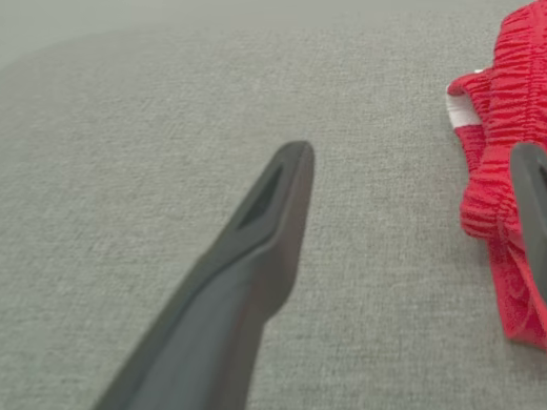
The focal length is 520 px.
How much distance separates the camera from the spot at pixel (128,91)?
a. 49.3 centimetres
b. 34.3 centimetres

b

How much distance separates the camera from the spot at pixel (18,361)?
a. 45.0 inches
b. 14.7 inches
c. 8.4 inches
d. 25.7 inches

c

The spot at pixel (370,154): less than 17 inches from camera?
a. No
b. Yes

b

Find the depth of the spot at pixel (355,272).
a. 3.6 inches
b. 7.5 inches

b

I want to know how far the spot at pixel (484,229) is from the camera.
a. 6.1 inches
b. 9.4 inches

a

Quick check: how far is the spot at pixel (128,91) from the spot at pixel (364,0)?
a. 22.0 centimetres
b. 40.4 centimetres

b

